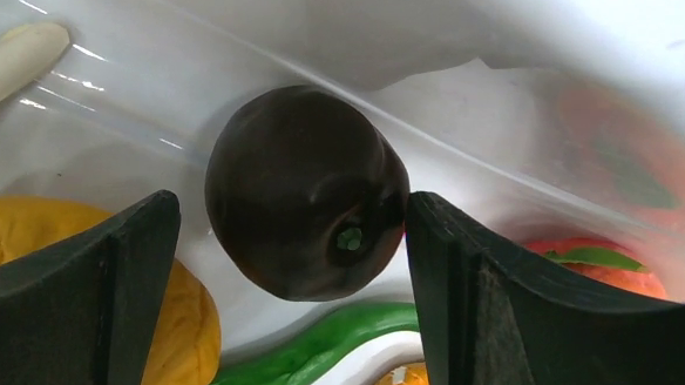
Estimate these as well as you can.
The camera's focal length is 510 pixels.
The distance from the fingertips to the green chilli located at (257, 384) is 9 centimetres.
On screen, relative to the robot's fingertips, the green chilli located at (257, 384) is lower.
